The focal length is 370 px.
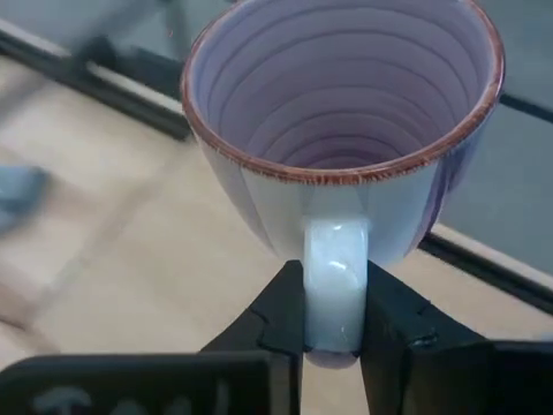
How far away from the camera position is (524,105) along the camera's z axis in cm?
141.7

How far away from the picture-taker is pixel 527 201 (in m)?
1.21

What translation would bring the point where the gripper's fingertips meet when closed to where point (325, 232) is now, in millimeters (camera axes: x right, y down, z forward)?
(-1, -13, -18)

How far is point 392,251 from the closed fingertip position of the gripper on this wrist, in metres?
0.02

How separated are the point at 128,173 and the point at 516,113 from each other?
4.995 feet

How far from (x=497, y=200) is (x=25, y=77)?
4.216 ft

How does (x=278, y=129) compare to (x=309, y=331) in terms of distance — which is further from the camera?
(x=278, y=129)

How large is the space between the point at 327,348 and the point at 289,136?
89 millimetres

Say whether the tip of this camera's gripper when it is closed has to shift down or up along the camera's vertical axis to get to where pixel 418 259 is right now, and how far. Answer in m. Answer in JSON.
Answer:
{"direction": "down", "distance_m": 0.021}

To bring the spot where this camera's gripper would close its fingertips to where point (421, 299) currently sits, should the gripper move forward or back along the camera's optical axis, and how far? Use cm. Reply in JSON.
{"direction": "back", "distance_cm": 3.3}

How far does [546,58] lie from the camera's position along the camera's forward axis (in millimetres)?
1549

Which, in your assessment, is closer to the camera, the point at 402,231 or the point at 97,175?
the point at 402,231

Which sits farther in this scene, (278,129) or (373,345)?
(278,129)

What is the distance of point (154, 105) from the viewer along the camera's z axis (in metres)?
0.40

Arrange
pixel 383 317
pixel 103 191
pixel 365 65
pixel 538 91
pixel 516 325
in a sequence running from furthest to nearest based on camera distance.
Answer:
pixel 538 91
pixel 103 191
pixel 516 325
pixel 365 65
pixel 383 317

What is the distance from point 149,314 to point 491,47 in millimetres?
250

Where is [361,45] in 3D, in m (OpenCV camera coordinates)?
(0.029, -0.056, 0.128)

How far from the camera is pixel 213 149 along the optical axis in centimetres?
9.1

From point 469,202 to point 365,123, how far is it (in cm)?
121.6

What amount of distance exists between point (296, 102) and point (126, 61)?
38.6 cm

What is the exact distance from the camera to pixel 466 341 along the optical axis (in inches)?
2.36

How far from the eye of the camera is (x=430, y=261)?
0.28 meters

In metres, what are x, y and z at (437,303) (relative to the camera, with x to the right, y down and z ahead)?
(0.117, 0.070, 0.268)

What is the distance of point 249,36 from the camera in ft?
0.41

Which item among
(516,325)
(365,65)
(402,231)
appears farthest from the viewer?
(516,325)

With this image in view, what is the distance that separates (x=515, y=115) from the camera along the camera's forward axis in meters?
1.40

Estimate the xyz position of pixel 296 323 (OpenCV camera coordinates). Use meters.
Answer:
(0.004, 0.022, 0.069)
